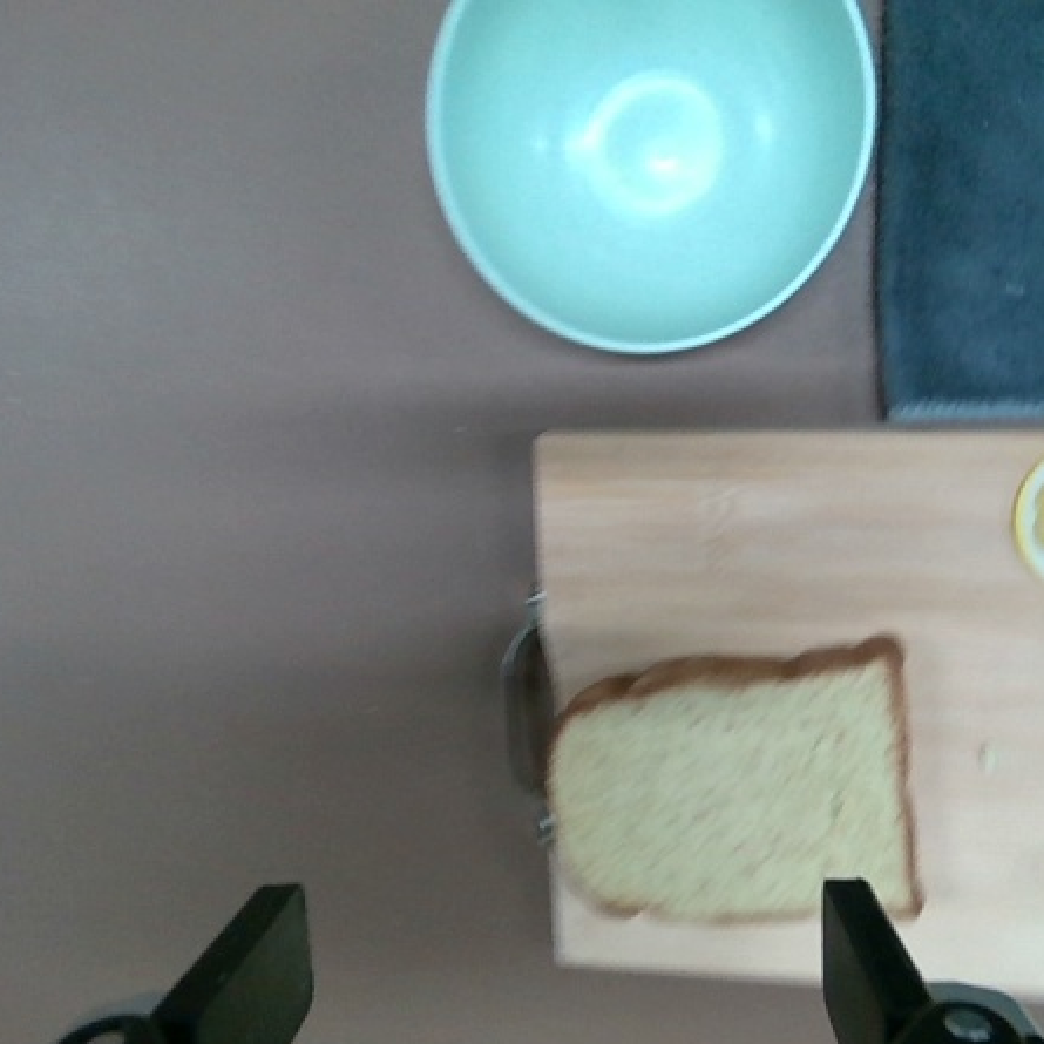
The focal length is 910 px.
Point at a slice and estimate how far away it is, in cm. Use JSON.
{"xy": [719, 784], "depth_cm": 35.5}
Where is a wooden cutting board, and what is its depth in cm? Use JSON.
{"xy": [681, 540], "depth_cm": 34.7}
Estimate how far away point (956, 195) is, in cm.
30.7
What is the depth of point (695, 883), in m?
0.369
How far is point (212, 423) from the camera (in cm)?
36.7
